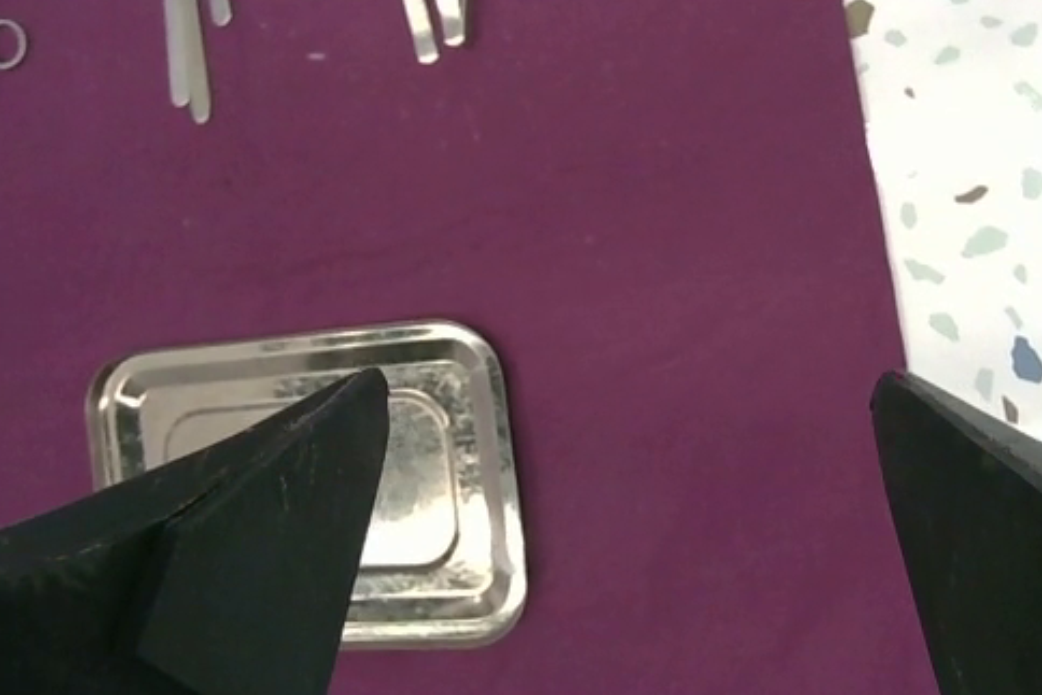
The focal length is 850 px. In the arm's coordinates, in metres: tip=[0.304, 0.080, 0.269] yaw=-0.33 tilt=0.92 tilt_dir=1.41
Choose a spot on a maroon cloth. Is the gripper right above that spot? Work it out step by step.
Maroon cloth: at (627, 186)
Going straight down, the gripper lands at: (753, 343)
Offset right in the image ≈ -0.059 m
Offset up in the image ≈ 0.075 m
Image right, in the arm's axes = (cos(yaw), sin(yaw)) = (cos(-0.33), sin(-0.33)) = (0.946, -0.324)
Image up, in the arm's axes = (-sin(yaw), cos(yaw)) = (0.324, 0.946)
Move = offset right × image right + offset up × image up = -0.059 × (0.946, -0.324) + 0.075 × (0.324, 0.946) = (-0.032, 0.090) m
Target = tip + move = (0.304, 0.080) + (-0.032, 0.090) = (0.272, 0.170) m
Distance to move = √((-0.032)² + 0.090²) = 0.096 m
Lined up (within 0.02 m)? 0.096 ≥ 0.02, so no
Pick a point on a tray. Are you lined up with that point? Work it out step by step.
Tray: at (440, 579)
Going straight down, the gripper lands at: (753, 343)
Offset right in the image ≈ -0.158 m
Offset up in the image ≈ -0.122 m
Image right, in the arm's axes = (cos(yaw), sin(yaw)) = (cos(-0.33), sin(-0.33)) = (0.946, -0.324)
Image up, in the arm's axes = (-sin(yaw), cos(yaw)) = (0.324, 0.946)
Move = offset right × image right + offset up × image up = -0.158 × (0.946, -0.324) + (-0.122) × (0.324, 0.946) = (-0.189, -0.064) m
Target = tip + move = (0.304, 0.080) + (-0.189, -0.064) = (0.115, 0.016) m
Distance to move = √((-0.189)² + (-0.064)²) = 0.200 m
Lined up (within 0.02 m)? 0.200 ≥ 0.02, so no
